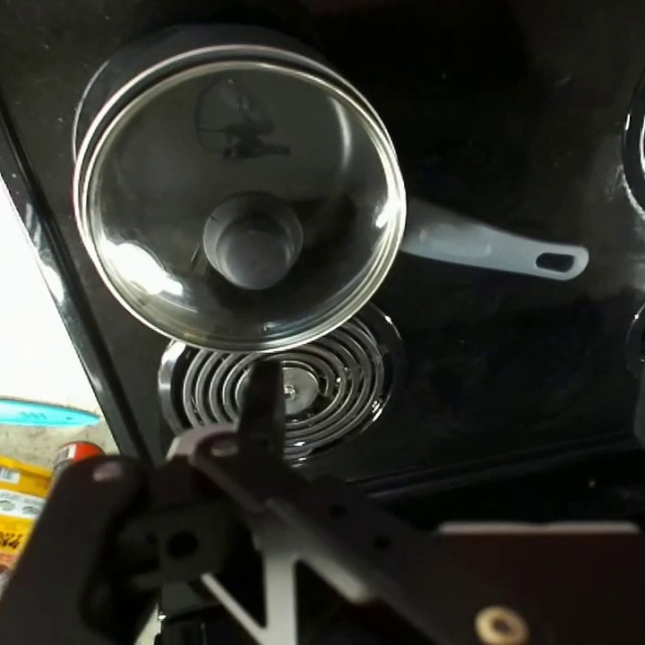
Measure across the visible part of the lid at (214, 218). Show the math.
Physical size ≈ 19.1 cm
Edge pixels: (101, 272), (387, 138)
Apparent size = √((387 - 101)² + (272 - 138)²) = 316 px
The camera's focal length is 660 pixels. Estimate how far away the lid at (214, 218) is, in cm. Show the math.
Depth = focal length × physical size / apparent size = 660 × 19.1 / 316 = 39.9 cm
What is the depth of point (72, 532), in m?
0.093
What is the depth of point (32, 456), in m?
0.679
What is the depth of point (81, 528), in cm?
9.4
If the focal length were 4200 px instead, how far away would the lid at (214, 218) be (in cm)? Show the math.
Depth = focal length × physical size / apparent size = 4200 × 19.1 / 316 = 253.9 cm
